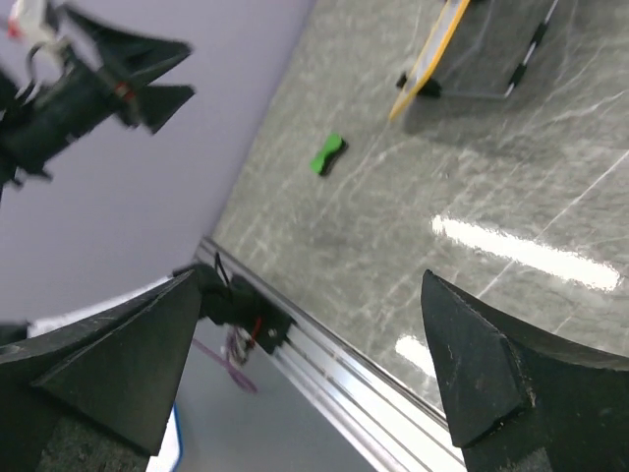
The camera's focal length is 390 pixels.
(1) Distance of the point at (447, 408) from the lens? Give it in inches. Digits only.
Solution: 4.6
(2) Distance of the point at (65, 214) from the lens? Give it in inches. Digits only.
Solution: 28.5
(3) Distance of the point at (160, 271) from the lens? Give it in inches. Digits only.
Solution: 34.1
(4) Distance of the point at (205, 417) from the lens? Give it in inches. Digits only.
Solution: 27.2
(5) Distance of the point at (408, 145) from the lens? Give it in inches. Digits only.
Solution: 21.8
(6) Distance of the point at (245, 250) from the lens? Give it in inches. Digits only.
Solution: 30.4
